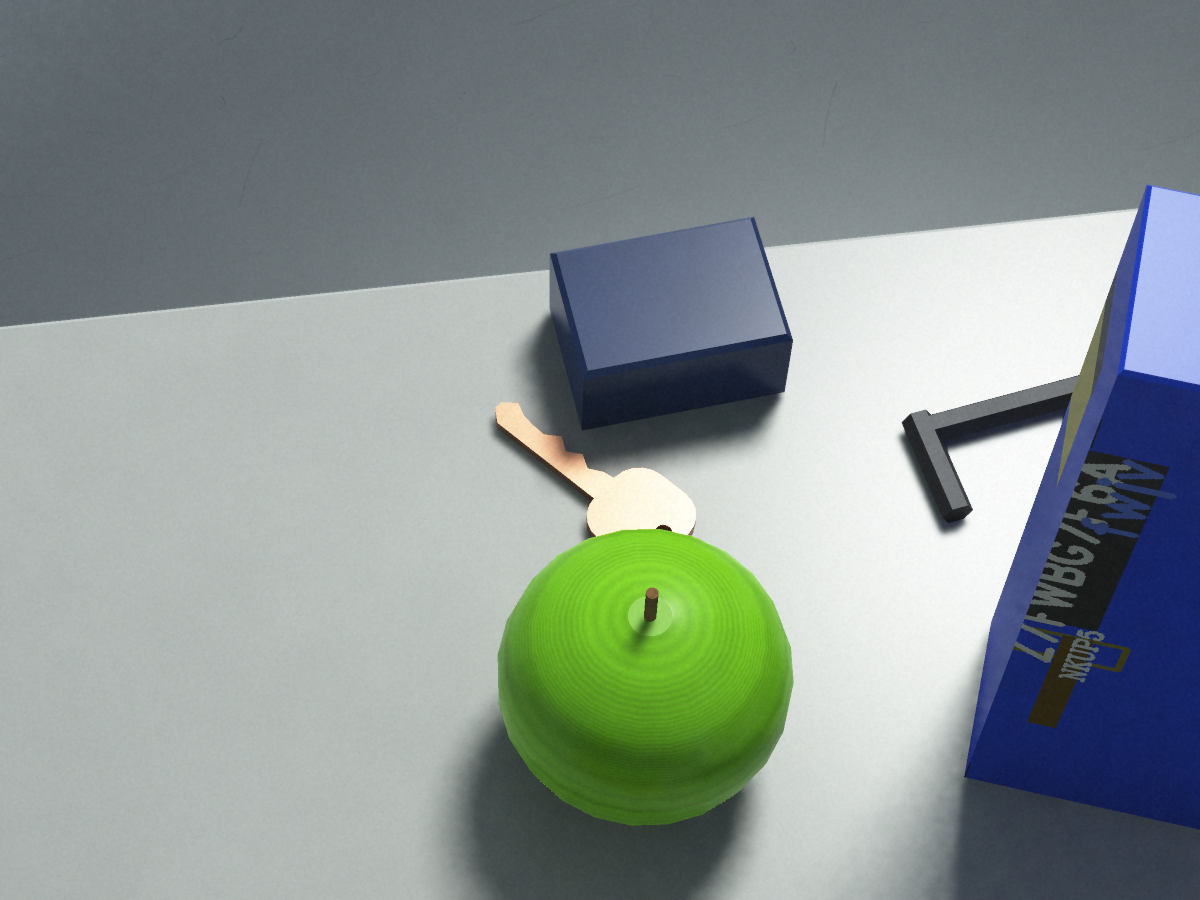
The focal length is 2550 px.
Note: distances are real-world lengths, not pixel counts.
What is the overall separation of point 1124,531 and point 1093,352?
0.03 metres

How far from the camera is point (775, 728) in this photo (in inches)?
20.27

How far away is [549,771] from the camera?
0.51 m

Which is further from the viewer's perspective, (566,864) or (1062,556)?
(566,864)

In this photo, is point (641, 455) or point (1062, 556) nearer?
point (1062, 556)

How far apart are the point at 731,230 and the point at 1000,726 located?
13.5cm

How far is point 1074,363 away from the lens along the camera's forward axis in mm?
600

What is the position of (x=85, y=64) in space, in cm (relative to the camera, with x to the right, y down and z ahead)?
(-30.2, -22.7, 149.8)

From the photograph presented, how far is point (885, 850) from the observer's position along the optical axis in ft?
1.77

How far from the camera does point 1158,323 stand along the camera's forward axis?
407 mm

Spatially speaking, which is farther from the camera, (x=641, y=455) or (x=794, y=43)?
(x=794, y=43)

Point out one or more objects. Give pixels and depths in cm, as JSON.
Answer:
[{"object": "hex key", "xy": [970, 421], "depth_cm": 58.5}, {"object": "block", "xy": [669, 323], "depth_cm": 57.3}]

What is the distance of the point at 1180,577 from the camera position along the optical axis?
453 mm

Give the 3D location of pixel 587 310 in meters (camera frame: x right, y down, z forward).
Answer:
(-0.003, -0.031, 0.574)

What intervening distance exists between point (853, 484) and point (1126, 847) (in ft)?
0.34

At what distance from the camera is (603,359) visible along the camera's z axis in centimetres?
56.8

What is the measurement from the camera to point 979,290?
2.000ft

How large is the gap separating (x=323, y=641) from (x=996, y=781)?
0.489ft
